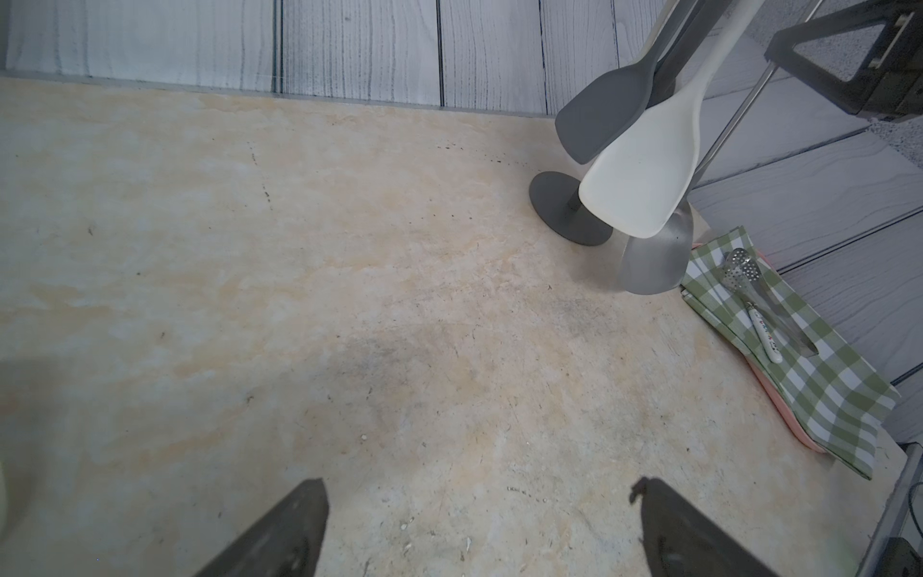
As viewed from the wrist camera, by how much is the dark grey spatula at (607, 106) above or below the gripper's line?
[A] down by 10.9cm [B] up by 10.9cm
B

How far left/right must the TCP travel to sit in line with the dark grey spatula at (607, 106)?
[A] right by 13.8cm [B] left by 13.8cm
A

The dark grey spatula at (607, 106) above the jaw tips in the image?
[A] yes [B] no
A

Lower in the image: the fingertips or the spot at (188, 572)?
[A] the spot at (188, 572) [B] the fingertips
A

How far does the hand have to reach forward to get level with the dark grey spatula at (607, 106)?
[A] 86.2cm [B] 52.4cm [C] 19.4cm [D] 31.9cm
D

